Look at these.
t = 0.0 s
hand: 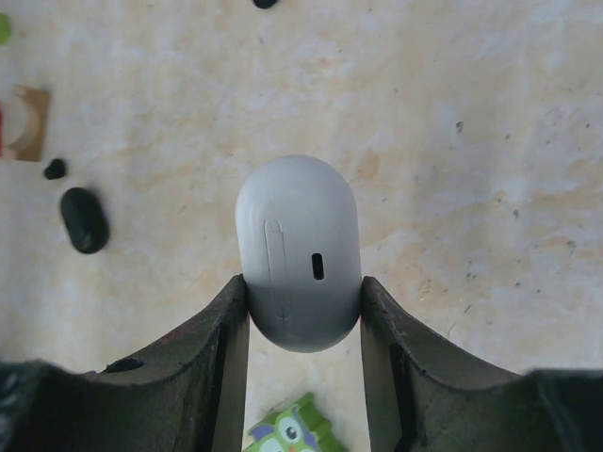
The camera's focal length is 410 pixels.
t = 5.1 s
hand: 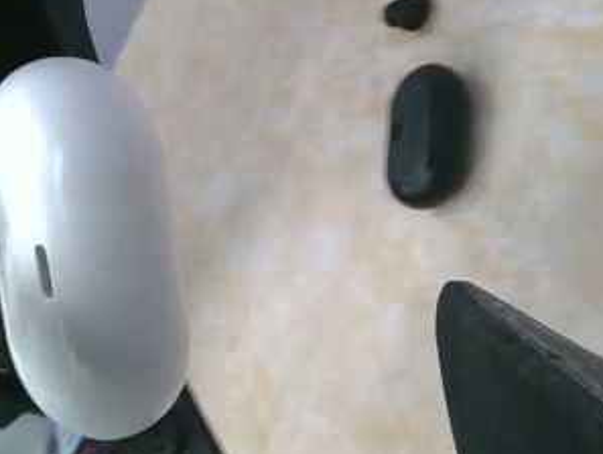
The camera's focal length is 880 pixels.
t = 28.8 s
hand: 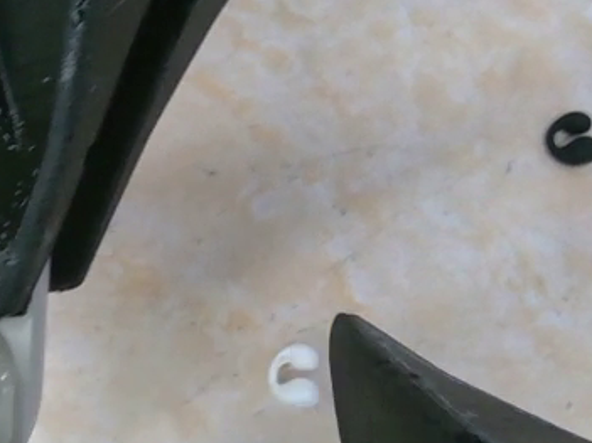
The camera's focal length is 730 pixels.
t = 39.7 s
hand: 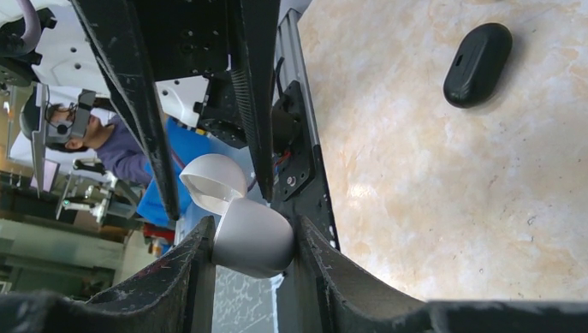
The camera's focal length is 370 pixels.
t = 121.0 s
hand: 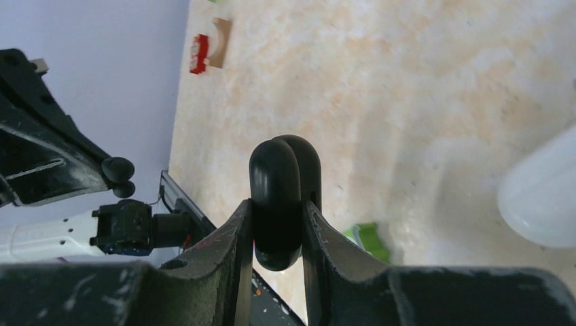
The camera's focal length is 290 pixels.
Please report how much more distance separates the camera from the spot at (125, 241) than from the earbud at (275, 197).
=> 32.8 cm more distance.
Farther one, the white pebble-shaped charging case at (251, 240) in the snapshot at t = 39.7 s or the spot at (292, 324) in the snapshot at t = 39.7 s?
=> The spot at (292, 324) in the snapshot at t = 39.7 s is deeper.
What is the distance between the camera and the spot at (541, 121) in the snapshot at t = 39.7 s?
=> 25.9 cm, roughly.
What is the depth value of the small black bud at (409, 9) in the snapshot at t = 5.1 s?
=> I'd estimate 43.5 cm.
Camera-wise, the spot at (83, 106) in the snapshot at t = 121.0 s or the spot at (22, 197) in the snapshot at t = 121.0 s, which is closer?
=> Going with the spot at (22, 197) in the snapshot at t = 121.0 s.
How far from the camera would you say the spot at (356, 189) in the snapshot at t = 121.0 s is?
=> Roughly 23.5 cm from the viewpoint.
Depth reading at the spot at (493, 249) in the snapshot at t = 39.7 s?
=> It's roughly 26.0 cm from the lens.
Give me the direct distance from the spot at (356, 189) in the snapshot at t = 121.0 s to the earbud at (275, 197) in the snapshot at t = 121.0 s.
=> Best guess: 12.2 cm.
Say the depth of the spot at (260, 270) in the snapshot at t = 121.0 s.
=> Maybe 34.9 cm.
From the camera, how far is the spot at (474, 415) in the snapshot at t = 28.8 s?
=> Looks like 9.9 cm.
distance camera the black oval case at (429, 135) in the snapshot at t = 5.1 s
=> I'd estimate 38.5 cm.
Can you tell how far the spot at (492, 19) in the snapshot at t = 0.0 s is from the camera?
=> 21.1 cm or so.
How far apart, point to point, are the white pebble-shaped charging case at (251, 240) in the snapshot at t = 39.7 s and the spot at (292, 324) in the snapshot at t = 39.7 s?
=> ~33.8 cm
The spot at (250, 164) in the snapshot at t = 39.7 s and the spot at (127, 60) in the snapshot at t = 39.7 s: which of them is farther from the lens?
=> The spot at (250, 164) in the snapshot at t = 39.7 s.
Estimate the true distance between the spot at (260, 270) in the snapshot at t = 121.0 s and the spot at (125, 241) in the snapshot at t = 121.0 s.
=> About 24.8 cm.
